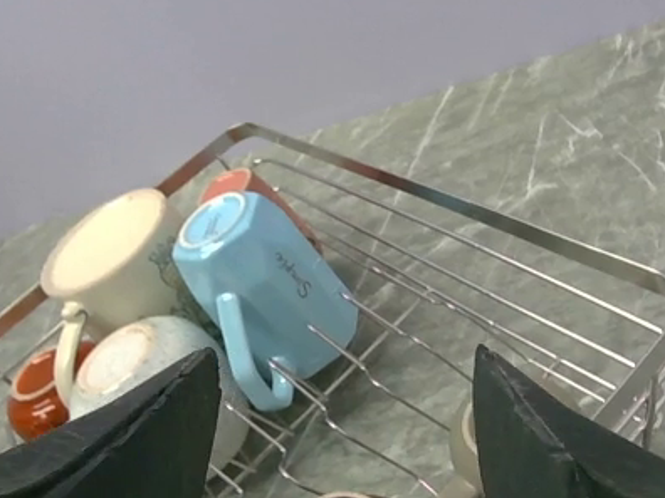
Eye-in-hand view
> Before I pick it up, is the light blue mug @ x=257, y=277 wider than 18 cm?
no
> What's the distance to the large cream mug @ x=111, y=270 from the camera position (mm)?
Approximately 410 mm.
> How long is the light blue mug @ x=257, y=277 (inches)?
Maybe 4.9 in.
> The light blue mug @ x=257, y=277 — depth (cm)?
Estimated at 38.0 cm.
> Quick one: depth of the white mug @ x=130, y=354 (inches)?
14.8 in from the camera.
